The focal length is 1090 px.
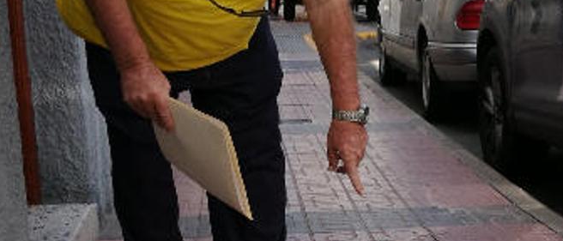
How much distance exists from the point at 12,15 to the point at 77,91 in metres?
0.39

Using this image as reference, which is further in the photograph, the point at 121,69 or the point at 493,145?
the point at 493,145

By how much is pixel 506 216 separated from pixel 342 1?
6.74 ft

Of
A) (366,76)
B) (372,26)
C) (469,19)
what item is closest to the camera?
(469,19)

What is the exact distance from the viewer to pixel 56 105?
4.31 m

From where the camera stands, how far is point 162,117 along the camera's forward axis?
2.68 m

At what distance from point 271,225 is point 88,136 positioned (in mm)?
1360

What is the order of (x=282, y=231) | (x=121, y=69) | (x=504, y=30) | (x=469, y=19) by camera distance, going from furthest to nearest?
(x=469, y=19) → (x=504, y=30) → (x=282, y=231) → (x=121, y=69)

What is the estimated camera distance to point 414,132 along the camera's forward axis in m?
7.07

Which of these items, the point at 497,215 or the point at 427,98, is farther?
the point at 427,98

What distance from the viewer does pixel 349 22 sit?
3.04m

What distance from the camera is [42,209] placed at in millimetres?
4210

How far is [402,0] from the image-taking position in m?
9.38

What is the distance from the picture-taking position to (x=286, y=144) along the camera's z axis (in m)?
6.87

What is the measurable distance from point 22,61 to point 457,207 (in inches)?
79.9

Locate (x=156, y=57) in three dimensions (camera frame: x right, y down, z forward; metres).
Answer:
(-0.34, -0.17, 2.93)

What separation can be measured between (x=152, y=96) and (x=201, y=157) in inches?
7.6

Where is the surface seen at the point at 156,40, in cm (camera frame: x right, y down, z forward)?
(-33, -21, 288)

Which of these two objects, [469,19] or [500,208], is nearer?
[500,208]

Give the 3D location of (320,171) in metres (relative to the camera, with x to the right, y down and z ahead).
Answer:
(0.21, 0.28, 5.97)

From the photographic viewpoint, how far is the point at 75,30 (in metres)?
3.03

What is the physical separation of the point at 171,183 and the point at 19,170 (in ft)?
1.54

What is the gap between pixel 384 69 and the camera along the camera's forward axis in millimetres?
10900
